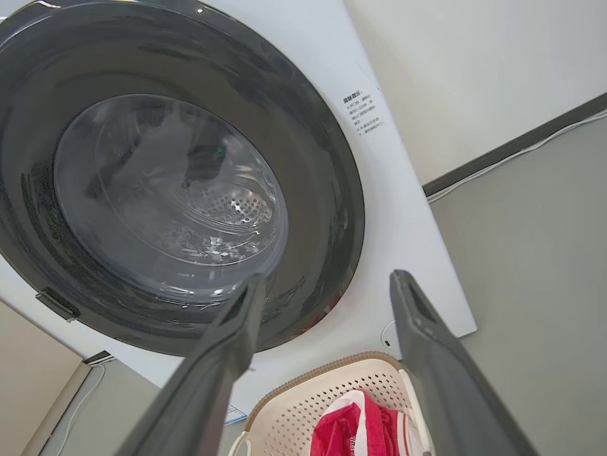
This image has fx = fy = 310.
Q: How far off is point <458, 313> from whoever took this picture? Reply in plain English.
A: Along the camera's viewing axis, point <458, 313> is 51.0 cm out.
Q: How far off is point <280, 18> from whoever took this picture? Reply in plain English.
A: Along the camera's viewing axis, point <280, 18> is 30.0 cm out.
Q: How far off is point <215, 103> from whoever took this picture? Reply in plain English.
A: Along the camera's viewing axis, point <215, 103> is 31.9 cm out.
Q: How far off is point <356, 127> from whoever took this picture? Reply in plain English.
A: Along the camera's viewing axis, point <356, 127> is 35.0 cm out.
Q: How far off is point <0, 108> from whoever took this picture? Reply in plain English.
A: Along the camera's viewing axis, point <0, 108> is 32.6 cm out.
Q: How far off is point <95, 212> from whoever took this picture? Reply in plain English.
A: Along the camera's viewing axis, point <95, 212> is 45.2 cm out.
